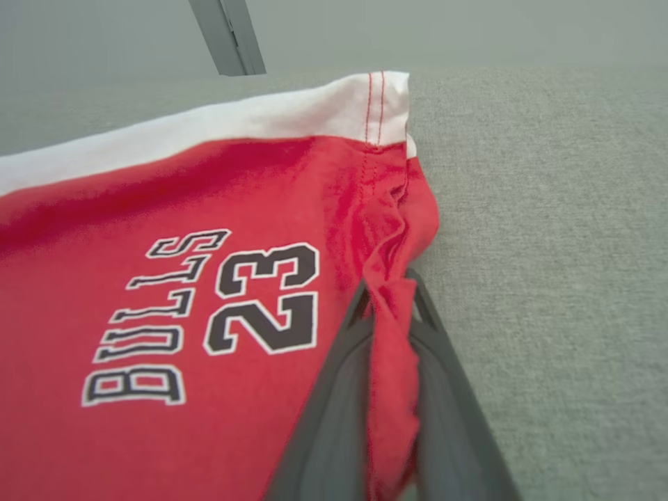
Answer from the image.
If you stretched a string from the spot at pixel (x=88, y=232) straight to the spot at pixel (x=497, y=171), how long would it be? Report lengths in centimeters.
Approximately 16.2 centimeters.
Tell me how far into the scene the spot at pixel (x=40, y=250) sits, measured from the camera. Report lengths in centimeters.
The spot at pixel (x=40, y=250) sits about 12.7 centimeters away.
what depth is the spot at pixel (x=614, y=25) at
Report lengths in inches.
Maybe 16.4 inches.
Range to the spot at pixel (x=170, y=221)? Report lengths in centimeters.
I'd estimate 12.6 centimeters.
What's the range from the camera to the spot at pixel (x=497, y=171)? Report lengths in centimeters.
It's about 14.7 centimeters away.
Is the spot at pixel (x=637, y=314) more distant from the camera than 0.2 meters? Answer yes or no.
no
